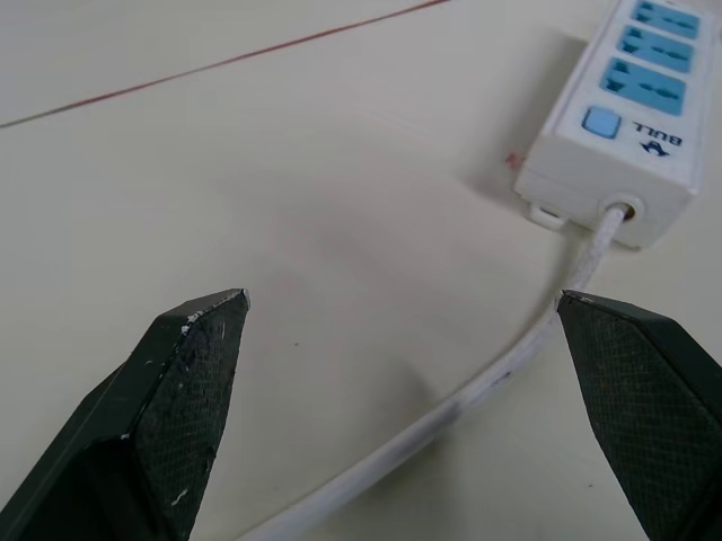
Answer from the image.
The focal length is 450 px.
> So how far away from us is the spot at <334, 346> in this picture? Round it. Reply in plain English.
The estimated depth of the spot at <334, 346> from the camera is 13 cm.
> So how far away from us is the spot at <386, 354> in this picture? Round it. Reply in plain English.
The estimated depth of the spot at <386, 354> from the camera is 13 cm.
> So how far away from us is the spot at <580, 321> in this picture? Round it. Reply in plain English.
The estimated depth of the spot at <580, 321> from the camera is 9 cm.
